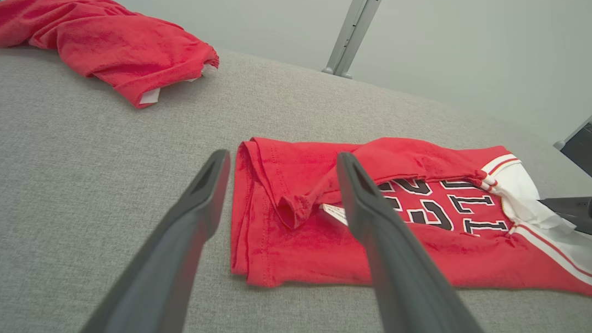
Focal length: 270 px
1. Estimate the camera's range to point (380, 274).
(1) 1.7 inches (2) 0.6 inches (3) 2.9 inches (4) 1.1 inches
3
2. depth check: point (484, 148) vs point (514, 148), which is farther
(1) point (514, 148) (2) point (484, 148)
1
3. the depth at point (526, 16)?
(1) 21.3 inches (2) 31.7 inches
2
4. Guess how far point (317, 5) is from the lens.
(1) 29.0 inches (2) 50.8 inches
1
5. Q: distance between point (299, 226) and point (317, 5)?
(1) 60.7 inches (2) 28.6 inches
2
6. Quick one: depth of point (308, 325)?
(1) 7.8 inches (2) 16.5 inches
1
